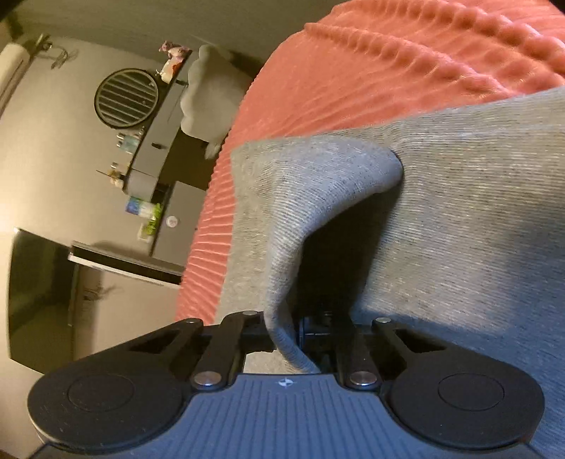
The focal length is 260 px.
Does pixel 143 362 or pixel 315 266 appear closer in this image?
pixel 143 362

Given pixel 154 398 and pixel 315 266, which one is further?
pixel 315 266

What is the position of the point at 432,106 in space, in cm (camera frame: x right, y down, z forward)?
(7.7, -7.0, 10.9)

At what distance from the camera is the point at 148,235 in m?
1.386

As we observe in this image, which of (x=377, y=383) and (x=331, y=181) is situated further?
(x=331, y=181)

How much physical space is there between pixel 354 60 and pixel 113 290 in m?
1.833

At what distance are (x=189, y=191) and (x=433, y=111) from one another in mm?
1263

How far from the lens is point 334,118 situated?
179mm

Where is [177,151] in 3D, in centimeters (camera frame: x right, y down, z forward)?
(-55.9, -45.3, 121.2)

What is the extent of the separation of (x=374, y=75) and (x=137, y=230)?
5.291 feet

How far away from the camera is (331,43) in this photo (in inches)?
8.28

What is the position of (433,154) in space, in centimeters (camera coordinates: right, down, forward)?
(7.0, -4.1, 10.7)

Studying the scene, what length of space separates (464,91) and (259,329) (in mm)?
144

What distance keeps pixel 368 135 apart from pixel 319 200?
7.0cm

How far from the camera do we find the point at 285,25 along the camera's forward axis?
0.835m

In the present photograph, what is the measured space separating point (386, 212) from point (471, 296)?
59 millimetres

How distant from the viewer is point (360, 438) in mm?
40

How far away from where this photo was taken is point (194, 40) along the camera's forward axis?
102.0 centimetres

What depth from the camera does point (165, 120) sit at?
1.120m

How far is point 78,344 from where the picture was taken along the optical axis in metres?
1.324

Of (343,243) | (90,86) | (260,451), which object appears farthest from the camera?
(90,86)

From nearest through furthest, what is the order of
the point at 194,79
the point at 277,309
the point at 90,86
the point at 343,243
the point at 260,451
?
1. the point at 260,451
2. the point at 277,309
3. the point at 343,243
4. the point at 194,79
5. the point at 90,86

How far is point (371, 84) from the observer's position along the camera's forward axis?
153mm
